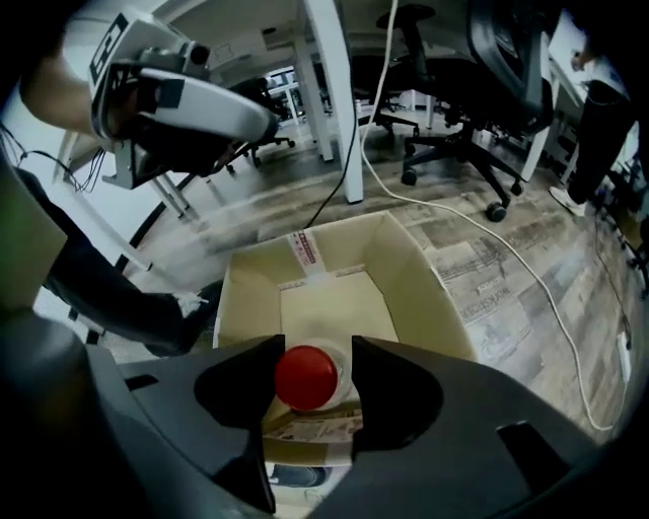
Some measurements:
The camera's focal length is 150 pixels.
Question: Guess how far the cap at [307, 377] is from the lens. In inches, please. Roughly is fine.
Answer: 3in.

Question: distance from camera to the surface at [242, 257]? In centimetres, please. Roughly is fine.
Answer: 26cm.

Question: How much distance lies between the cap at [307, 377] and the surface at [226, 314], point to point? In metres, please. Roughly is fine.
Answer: 0.17m.

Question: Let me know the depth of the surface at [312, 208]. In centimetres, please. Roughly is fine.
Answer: 56cm.

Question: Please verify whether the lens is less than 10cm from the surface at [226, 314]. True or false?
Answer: False.

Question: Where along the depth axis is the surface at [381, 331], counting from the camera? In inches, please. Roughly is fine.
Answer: 10in.

